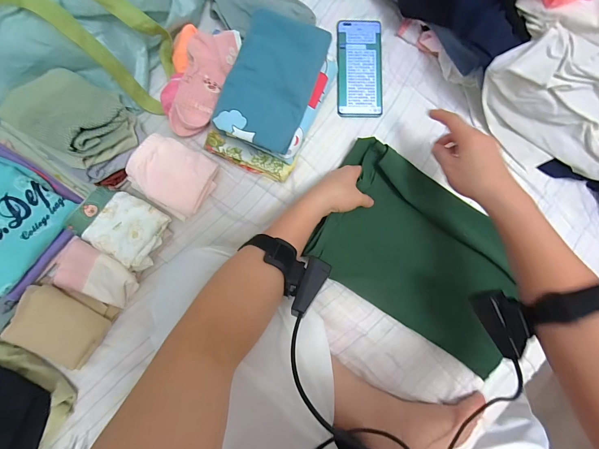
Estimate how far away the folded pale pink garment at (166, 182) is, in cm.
41.4
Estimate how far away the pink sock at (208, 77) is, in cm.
41.9
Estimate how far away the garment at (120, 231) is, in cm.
40.5
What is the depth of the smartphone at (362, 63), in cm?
47.4
